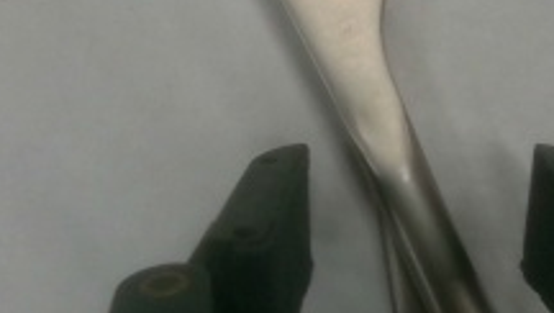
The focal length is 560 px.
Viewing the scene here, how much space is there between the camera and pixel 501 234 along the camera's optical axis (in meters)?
0.110

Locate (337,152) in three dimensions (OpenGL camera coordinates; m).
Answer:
(0.013, 0.001, -0.114)

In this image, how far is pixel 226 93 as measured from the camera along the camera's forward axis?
0.382 feet

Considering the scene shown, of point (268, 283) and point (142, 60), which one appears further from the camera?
point (142, 60)

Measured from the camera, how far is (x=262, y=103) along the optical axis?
0.379 feet

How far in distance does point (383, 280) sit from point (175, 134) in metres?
0.052

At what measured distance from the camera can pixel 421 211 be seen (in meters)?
0.097

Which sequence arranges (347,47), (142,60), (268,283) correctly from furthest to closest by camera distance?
(142,60), (347,47), (268,283)

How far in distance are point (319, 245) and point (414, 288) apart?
2.2cm

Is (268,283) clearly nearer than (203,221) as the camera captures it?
Yes

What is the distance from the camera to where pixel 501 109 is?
108mm

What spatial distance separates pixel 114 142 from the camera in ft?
0.395

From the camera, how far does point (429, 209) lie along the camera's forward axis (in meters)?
0.101

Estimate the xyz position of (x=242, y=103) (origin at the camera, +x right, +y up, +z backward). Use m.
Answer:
(-0.006, 0.011, -0.116)

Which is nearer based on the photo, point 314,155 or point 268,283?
point 268,283

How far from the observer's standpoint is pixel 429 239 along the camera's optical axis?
3.68 inches

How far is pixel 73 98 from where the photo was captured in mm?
121

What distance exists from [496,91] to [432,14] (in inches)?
0.81

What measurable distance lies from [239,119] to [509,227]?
60 mm

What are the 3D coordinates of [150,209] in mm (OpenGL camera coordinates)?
(-25, -11, -120)

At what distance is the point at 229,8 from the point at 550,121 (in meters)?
0.069

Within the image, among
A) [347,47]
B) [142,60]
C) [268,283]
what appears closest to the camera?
[268,283]
